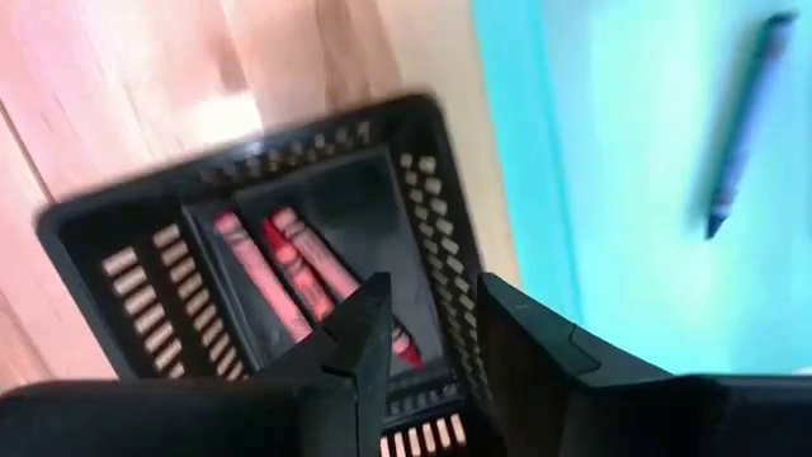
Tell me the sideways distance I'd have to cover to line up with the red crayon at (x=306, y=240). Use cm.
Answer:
Around 4.9 cm left.
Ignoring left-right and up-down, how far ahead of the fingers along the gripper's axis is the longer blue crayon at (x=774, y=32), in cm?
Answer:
The longer blue crayon at (x=774, y=32) is 8.4 cm ahead.
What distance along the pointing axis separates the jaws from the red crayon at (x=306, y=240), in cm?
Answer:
5.5 cm or so.
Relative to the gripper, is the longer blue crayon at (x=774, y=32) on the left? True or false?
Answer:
false
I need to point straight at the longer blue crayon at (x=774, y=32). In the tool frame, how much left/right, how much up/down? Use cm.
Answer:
Aligning the claw with the longer blue crayon at (x=774, y=32) in the gripper frame takes 13.7 cm right and 7.0 cm up.
